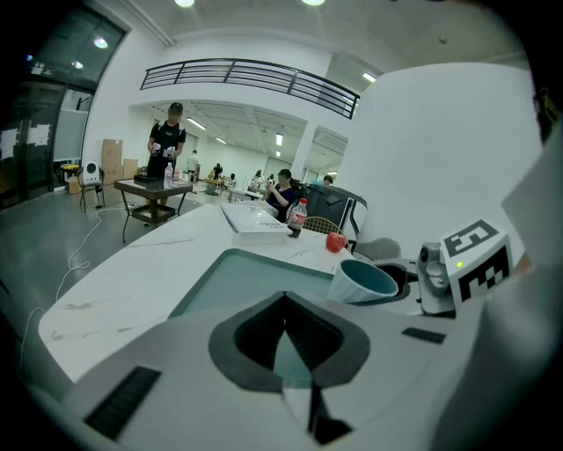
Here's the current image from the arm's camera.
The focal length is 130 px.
Q: Can you tell how far the spot at pixel [189, 215] is from the camera (meters)? Roughly is fine.
A: 0.4 m
Q: How far from the camera would you say the spot at pixel [365, 243] is (meters)? Roughly is fine.
A: 1.2 m
Q: How far apart are the spot at pixel [365, 243] and the spot at pixel [189, 215] in real space, point to point (meters)? Roughly is fine.
A: 1.5 m
Q: Need to know the nearer one: the spot at pixel [304, 118] or the spot at pixel [355, 212].
A: the spot at pixel [355, 212]
Q: What's the camera depth reading for the spot at pixel [395, 226] (meters)? Roughly is fine.
A: 1.1 m
Q: distance from camera to the spot at pixel [185, 286] (meters)? Roughly is fine.
A: 0.2 m
